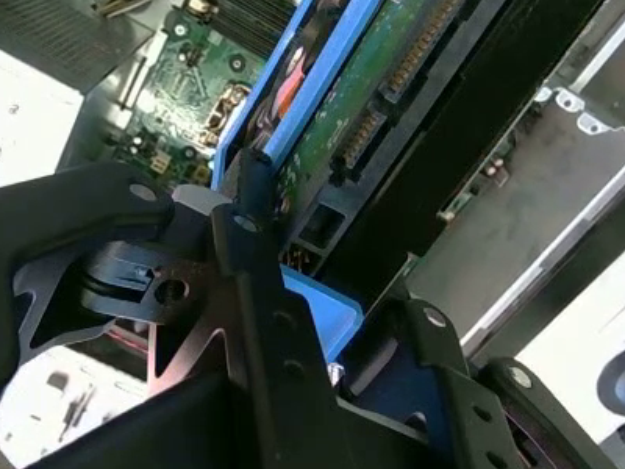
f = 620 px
> Find the depth of the spot at pixel x=549, y=139. Answer in cm. No need to be exact. Spell it out.
forty-one centimetres
> depth of the spot at pixel x=255, y=335
Answer in cm. No need to be exact. Spell it out.
eight centimetres
> Which has the larger depth value, the spot at pixel x=442, y=110 or the spot at pixel x=102, y=28?
the spot at pixel x=102, y=28
> Identify whichever of the spot at pixel x=267, y=197 and the spot at pixel x=144, y=214 lies farther from the camera.
the spot at pixel x=267, y=197
> How far from the camera would you say the spot at pixel x=57, y=283 is, in cm? No need to be exact. Spell it out.
ten centimetres
